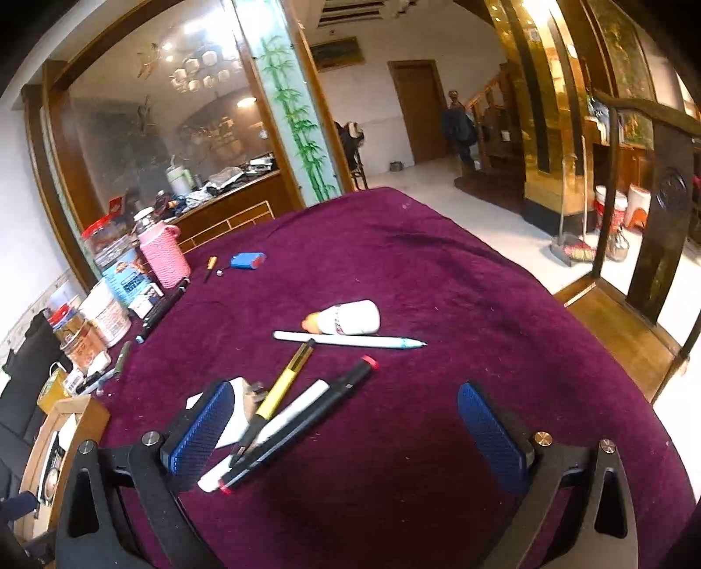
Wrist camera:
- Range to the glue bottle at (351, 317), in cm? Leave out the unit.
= 22.9
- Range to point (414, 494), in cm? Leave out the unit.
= 12.0
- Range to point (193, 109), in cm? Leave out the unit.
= 93.4
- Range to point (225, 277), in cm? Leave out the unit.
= 45.3
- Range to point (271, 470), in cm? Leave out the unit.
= 15.3
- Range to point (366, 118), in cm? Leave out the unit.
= 365.1
